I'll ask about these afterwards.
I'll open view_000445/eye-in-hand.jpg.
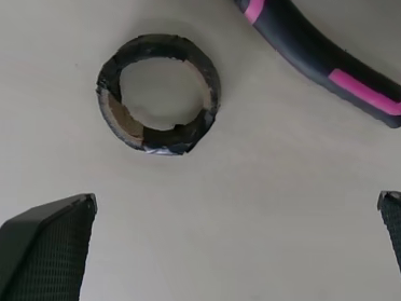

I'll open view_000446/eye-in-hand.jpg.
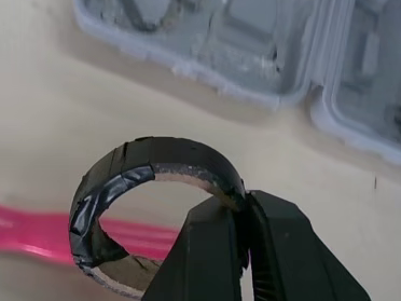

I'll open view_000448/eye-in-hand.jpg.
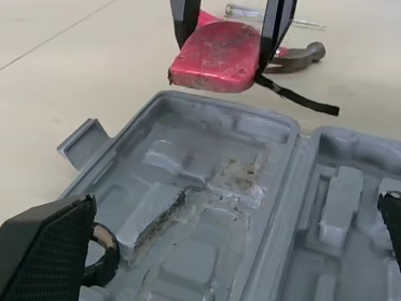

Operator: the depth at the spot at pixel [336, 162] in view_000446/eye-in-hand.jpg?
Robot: Around 23.2 cm.
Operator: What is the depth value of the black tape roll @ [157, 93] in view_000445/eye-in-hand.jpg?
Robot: Around 15.2 cm.
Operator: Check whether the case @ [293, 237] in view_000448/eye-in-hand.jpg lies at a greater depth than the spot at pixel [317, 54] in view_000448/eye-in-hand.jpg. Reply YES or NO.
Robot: NO.
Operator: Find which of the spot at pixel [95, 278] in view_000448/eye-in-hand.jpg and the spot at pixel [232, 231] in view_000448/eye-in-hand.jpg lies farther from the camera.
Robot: The spot at pixel [232, 231] in view_000448/eye-in-hand.jpg.
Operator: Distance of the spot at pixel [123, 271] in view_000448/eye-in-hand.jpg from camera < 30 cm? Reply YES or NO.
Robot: YES.
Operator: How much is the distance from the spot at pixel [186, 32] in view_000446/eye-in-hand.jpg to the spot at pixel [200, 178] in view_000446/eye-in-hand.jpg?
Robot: Around 14.8 cm.
